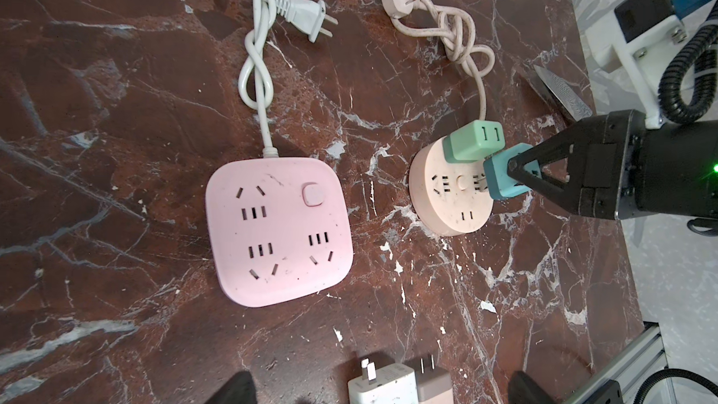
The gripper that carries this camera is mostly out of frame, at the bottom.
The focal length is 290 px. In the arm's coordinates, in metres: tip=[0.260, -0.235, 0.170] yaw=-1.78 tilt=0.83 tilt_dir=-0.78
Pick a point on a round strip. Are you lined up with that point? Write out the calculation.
Round strip: pixel (447, 210)
Where the gripper would land if lowered straight down: (277, 330)
Gap right in the picture: about 0.154 m
Gap up in the picture: about 0.102 m
Picture right, in the arm's axes = (cos(yaw), sin(yaw)) = (cos(-1.78), sin(-1.78)) = (-0.208, -0.978)
Picture up, in the arm's axes = (-sin(yaw), cos(yaw)) = (0.978, -0.208)
Move = gap right * picture right + gap up * picture up = 0.154 * (-0.208, -0.978) + 0.102 * (0.978, -0.208) = (0.068, -0.172) m
Goal = tip + move = (0.260, -0.235) + (0.068, -0.172) = (0.328, -0.407) m
Length of the move = sqrt(0.068^2 + (-0.172)^2) = 0.185 m
Lined up (within 0.02 m)? 0.185 >= 0.02, so no
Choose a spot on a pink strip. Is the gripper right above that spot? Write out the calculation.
Pink strip: pixel (279, 229)
Where the gripper would land if lowered straight down: (277, 330)
Gap right in the picture: about -0.010 m
Gap up in the picture: about 0.070 m
Picture right, in the arm's axes = (cos(yaw), sin(yaw)) = (cos(-1.78), sin(-1.78)) = (-0.208, -0.978)
Picture up, in the arm's axes = (-sin(yaw), cos(yaw)) = (0.978, -0.208)
Move = gap right * picture right + gap up * picture up = -0.010 * (-0.208, -0.978) + 0.070 * (0.978, -0.208) = (0.071, -0.005) m
Goal = tip + move = (0.260, -0.235) + (0.071, -0.005) = (0.331, -0.240) m
Length of the move = sqrt(0.071^2 + (-0.005)^2) = 0.071 m
Lined up (within 0.02 m)? 0.071 >= 0.02, so no
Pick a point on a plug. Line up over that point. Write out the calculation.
Plug: pixel (495, 179)
Where the gripper would land if lowered straight down: (277, 330)
Gap right in the picture: about 0.195 m
Gap up in the picture: about 0.131 m
Picture right, in the arm's axes = (cos(yaw), sin(yaw)) = (cos(-1.78), sin(-1.78)) = (-0.208, -0.978)
Picture up, in the arm's axes = (-sin(yaw), cos(yaw)) = (0.978, -0.208)
Move = gap right * picture right + gap up * picture up = 0.195 * (-0.208, -0.978) + 0.131 * (0.978, -0.208) = (0.088, -0.218) m
Goal = tip + move = (0.260, -0.235) + (0.088, -0.218) = (0.348, -0.453) m
Length of the move = sqrt(0.088^2 + (-0.218)^2) = 0.235 m
Lined up before the move (within 0.02 m)? 0.235 >= 0.02, so no
